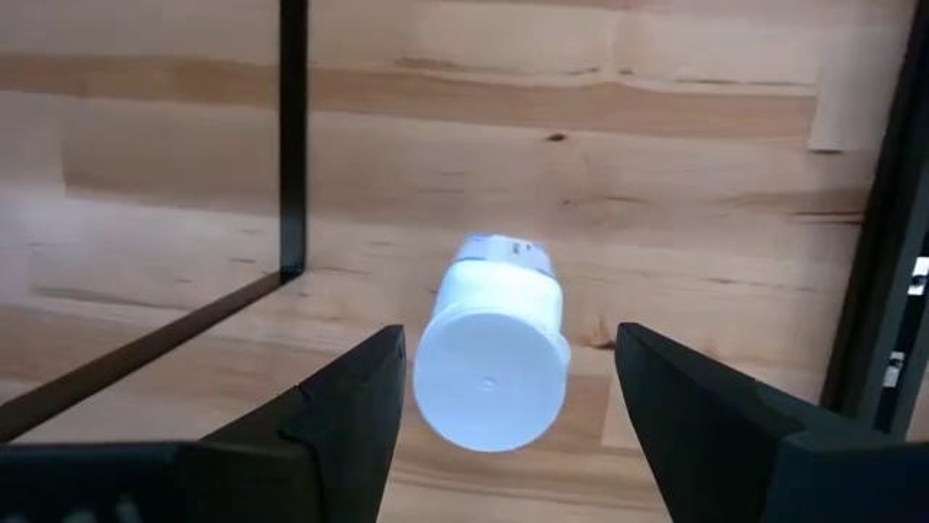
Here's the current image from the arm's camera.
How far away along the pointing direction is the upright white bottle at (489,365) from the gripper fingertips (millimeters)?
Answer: 7 millimeters along the approach axis.
